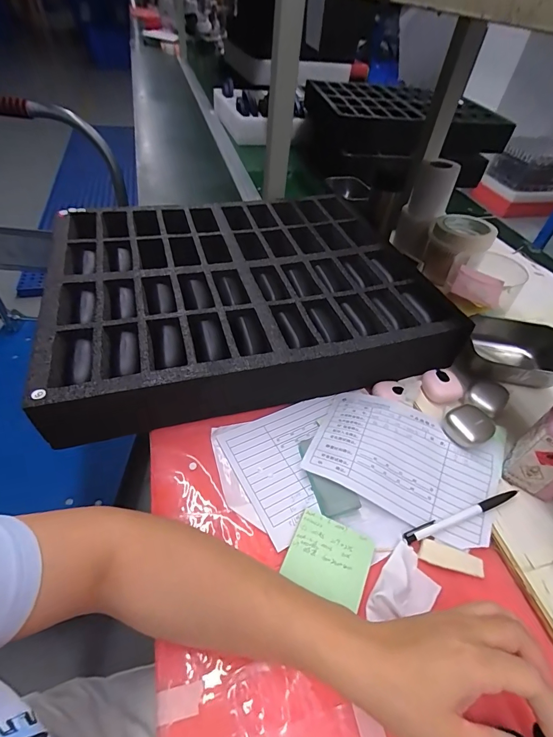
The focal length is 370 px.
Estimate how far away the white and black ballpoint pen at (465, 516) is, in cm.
39.3
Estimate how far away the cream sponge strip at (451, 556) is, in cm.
36.8
